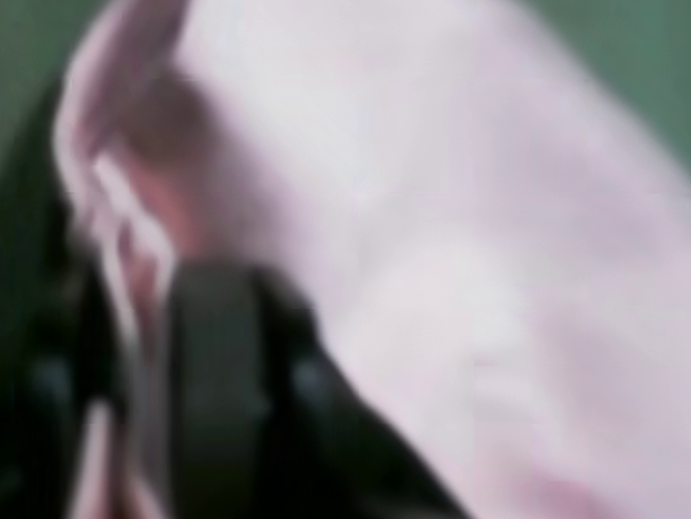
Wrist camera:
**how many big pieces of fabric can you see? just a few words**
just one

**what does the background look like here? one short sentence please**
it's a plain, blurry green background.

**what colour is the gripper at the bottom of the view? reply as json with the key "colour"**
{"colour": "black"}

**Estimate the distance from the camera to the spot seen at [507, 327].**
15.0 cm.

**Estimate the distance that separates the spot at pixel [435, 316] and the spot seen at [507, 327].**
1.2 cm.

